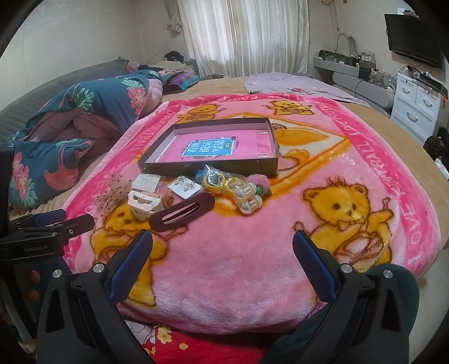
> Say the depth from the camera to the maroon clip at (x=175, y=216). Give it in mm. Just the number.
246
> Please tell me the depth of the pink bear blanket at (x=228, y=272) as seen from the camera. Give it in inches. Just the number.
7.9
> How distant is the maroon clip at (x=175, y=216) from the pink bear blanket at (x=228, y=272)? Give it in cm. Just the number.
11.0
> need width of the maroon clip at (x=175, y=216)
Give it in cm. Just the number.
3.3
